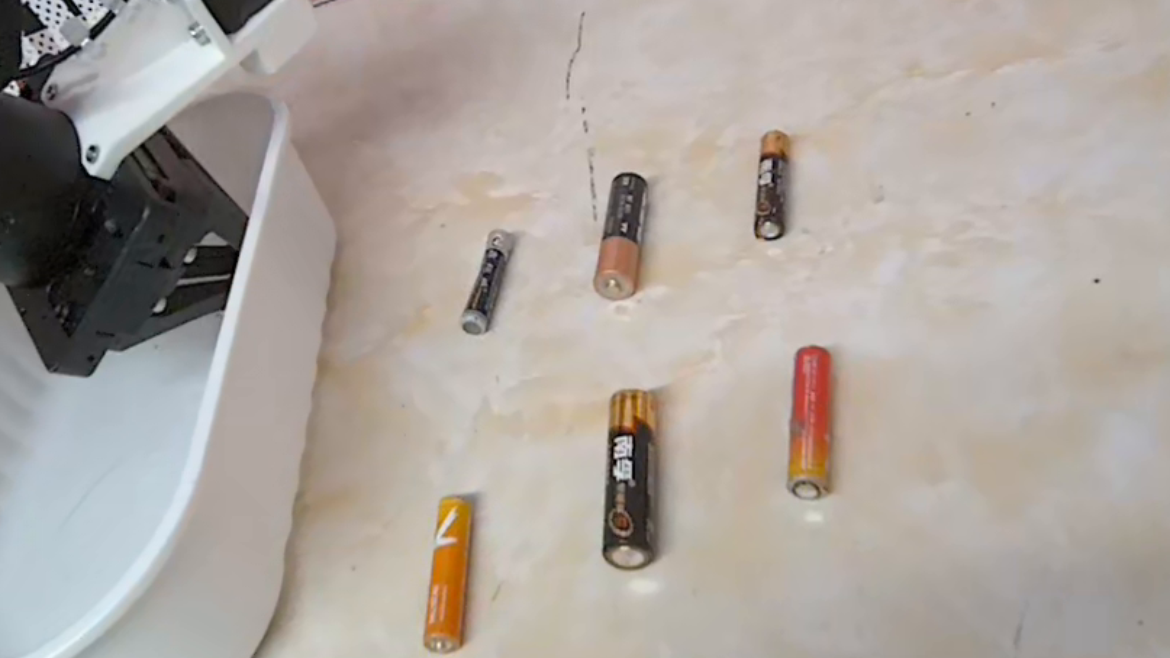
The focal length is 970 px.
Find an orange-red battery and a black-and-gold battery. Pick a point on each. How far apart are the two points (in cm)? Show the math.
Orange-red battery: at (814, 379), depth ~ 27.7 cm
Black-and-gold battery: at (629, 415), depth ~ 29.1 cm
Gap across the image ~ 5.2 cm
Depth gap = 29.1 - 27.7 = 1.4 cm
Straight-line distance = sqrt(gap across the image**2 + depth gap**2) = sqrt(5.2**2 + 1.4**2) = 5.4 cm
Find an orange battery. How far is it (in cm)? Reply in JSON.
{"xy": [445, 609], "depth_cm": 27.2}
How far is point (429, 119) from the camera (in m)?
0.466
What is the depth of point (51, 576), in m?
0.348
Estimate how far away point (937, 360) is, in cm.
27.8
